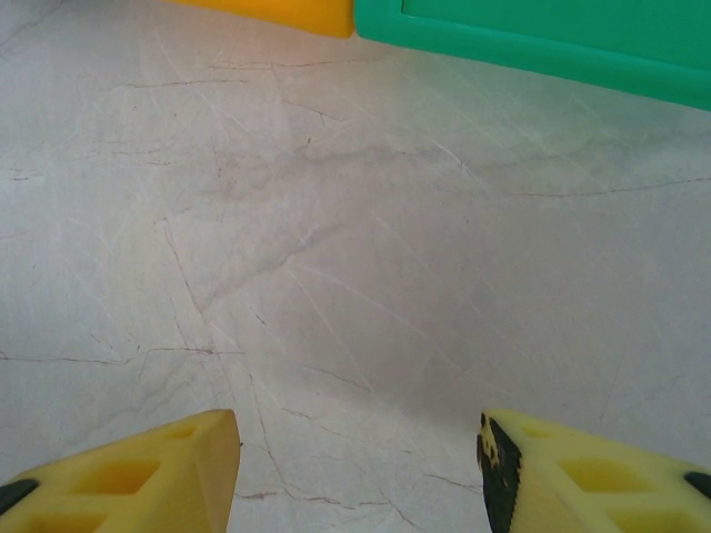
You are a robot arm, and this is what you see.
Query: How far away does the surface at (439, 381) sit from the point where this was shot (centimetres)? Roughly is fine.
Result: Roughly 14 cm.
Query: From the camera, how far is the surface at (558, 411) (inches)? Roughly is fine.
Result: The camera is 5 in from the surface at (558, 411).
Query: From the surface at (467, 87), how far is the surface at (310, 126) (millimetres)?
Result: About 60 mm, straight-line.
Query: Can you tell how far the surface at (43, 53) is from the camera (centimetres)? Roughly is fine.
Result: Approximately 21 cm.
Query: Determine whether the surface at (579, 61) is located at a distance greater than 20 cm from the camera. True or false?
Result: False
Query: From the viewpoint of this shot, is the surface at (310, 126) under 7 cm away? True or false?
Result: False
